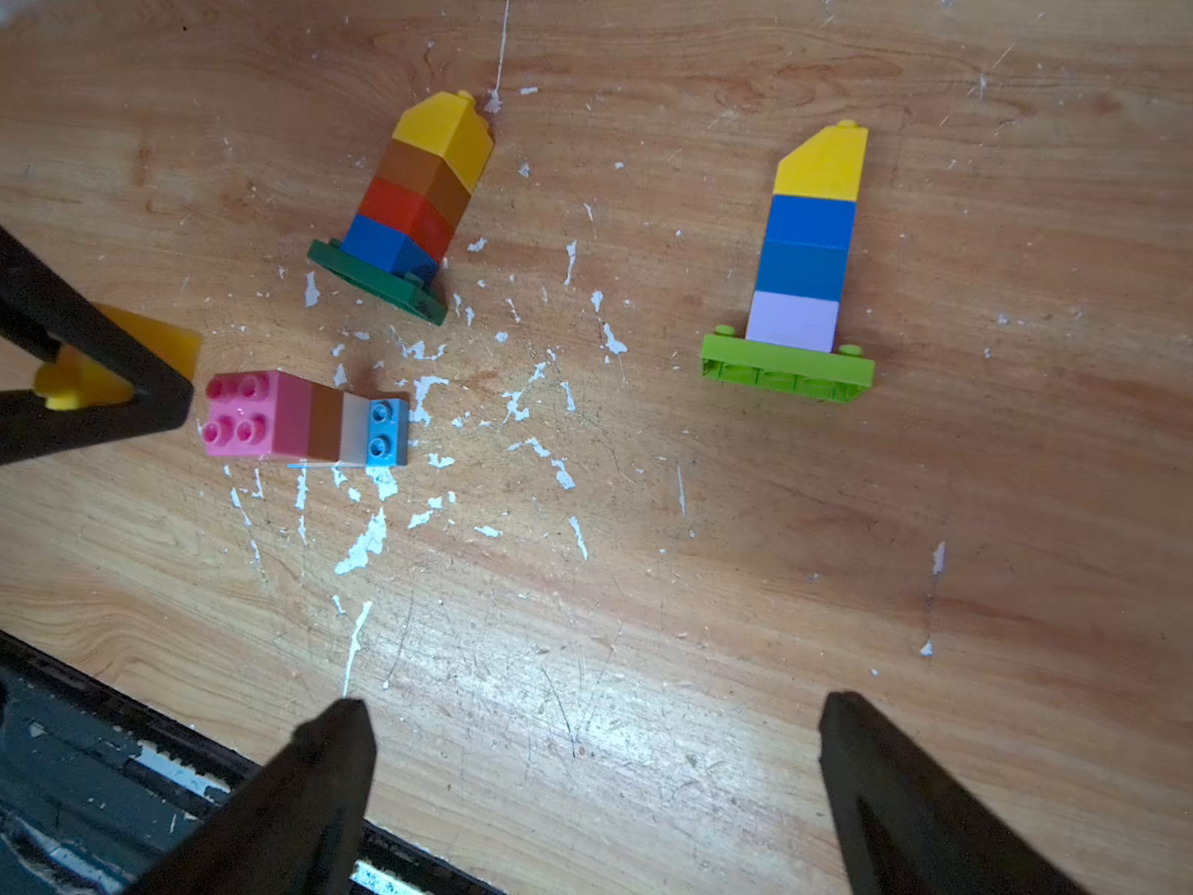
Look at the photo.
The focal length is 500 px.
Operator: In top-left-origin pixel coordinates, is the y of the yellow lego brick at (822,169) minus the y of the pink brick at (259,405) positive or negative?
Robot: Negative.
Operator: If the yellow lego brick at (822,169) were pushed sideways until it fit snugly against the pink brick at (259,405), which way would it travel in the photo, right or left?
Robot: Left.
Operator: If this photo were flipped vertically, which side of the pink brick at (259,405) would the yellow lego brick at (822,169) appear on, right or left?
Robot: Right.
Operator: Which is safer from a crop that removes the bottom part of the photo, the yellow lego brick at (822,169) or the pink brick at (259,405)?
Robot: The yellow lego brick.
